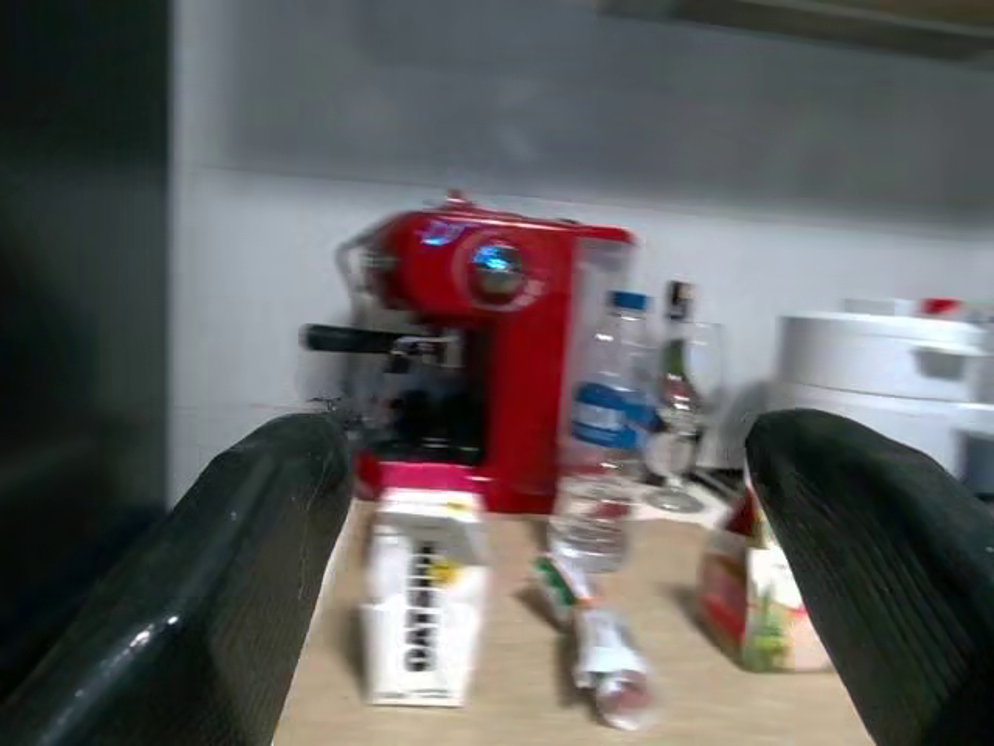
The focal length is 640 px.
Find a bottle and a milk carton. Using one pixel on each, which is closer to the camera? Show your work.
Bottle: at (609, 415), depth: about 46.0 cm
Milk carton: at (426, 571), depth: about 30.8 cm
Comparison: 30.8 < 46.0
Closer to the camera: milk carton
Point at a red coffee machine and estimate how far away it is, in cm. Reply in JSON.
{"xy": [502, 288], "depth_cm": 56.6}
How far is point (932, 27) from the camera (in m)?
0.797
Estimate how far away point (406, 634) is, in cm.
30.7
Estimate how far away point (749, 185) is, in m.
0.848
